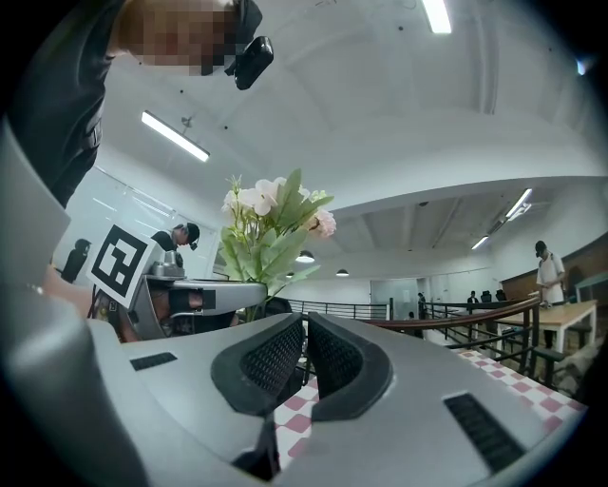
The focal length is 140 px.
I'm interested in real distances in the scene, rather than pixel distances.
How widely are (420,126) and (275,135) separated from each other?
2.739 m

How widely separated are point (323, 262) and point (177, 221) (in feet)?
23.044

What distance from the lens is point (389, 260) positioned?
6.514 metres

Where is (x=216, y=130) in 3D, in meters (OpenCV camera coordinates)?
(-1.970, -2.427, 2.385)

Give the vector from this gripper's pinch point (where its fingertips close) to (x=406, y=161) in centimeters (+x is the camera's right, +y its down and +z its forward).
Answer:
(137.6, -114.9, 147.6)

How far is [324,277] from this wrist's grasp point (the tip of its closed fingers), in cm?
815.8

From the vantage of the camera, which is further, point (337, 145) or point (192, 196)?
point (192, 196)

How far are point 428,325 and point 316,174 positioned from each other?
8.534ft

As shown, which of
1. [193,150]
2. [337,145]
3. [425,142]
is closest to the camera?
[425,142]

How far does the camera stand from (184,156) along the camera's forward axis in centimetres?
261.7

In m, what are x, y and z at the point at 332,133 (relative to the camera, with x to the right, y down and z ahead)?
(0.530, -2.195, 2.507)

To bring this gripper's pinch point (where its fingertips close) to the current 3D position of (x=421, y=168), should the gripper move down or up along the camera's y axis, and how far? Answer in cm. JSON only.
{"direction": "up", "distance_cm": 97.9}

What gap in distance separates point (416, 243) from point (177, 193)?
8.715 metres

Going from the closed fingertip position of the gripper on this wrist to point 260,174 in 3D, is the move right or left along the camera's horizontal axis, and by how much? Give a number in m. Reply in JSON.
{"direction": "left", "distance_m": 1.200}

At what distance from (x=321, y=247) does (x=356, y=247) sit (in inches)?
67.20

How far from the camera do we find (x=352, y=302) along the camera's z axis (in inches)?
272.91

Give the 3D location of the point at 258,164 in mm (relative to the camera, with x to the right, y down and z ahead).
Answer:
(-1184, -1945, 3271)

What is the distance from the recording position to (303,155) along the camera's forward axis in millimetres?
2865

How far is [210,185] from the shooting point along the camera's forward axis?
354.6cm

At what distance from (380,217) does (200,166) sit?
17.784ft

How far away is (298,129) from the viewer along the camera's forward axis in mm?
2483

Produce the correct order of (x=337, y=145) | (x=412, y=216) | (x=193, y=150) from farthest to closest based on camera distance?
1. (x=412, y=216)
2. (x=337, y=145)
3. (x=193, y=150)

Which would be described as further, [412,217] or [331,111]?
[412,217]

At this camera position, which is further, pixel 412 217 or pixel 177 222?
pixel 412 217

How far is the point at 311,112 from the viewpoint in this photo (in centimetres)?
214.5

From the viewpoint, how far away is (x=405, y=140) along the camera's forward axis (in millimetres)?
1682

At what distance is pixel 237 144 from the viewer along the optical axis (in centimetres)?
274.9
